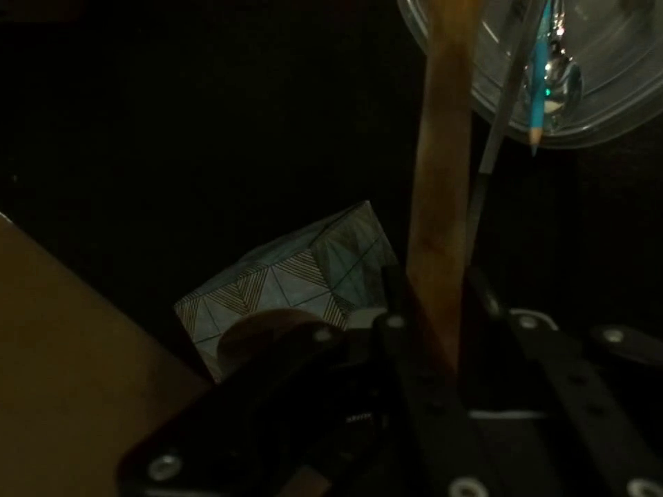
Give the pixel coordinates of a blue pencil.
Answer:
(539, 76)

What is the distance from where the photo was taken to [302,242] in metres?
0.326

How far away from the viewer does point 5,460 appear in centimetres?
37.2

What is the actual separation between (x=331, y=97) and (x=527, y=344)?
0.315 m

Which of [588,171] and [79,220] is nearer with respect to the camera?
[588,171]

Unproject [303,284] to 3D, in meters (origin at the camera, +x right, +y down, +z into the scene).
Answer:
(-0.017, 0.021, 0.305)

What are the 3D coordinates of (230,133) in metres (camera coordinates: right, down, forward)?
(-0.086, -0.098, 0.434)

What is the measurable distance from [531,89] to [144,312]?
42.4cm

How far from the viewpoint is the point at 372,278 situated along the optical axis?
357 millimetres

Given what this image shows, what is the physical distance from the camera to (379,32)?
1.208 ft

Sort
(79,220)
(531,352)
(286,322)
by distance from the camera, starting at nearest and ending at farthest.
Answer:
1. (531,352)
2. (286,322)
3. (79,220)

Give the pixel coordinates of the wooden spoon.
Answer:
[441,159]

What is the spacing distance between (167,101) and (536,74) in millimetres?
307

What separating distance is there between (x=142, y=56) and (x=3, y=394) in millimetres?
300

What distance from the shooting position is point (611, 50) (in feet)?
1.035

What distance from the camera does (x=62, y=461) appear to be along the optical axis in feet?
1.288

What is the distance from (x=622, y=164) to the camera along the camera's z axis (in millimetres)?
346

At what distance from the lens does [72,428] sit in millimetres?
417

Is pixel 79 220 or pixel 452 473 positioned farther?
pixel 79 220
